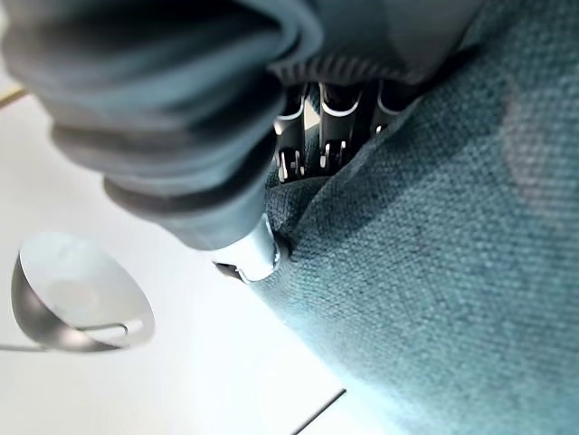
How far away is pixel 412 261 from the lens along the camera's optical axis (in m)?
0.093

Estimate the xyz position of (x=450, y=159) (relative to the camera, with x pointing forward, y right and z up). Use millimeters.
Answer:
(79, 48, 20)

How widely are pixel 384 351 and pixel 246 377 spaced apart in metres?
1.132

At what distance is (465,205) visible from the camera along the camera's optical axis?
79mm

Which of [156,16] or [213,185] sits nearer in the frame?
[156,16]

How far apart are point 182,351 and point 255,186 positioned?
1.076 m

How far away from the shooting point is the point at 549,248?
0.061 metres

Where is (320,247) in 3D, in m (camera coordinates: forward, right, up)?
(0.104, 0.016, -0.006)

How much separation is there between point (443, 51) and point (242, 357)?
1.181 m

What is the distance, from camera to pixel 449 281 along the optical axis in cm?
8.7

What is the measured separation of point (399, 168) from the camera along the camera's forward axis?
0.089 meters

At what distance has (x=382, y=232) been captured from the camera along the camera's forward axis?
3.74 inches

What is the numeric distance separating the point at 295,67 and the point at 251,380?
4.038ft

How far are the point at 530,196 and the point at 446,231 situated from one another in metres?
0.022

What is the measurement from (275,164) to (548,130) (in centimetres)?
8.5

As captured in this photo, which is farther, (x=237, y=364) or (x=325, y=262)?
(x=237, y=364)

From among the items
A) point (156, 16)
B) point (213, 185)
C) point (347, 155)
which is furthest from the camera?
point (347, 155)

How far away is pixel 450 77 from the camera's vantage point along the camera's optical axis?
73mm

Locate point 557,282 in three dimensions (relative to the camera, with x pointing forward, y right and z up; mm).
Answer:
(61, 61, -11)

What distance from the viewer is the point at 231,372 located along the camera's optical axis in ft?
3.557

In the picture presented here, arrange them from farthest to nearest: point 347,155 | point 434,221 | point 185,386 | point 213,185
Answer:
point 185,386 > point 347,155 > point 434,221 > point 213,185

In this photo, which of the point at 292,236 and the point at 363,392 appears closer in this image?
the point at 292,236

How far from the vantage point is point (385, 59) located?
69 millimetres
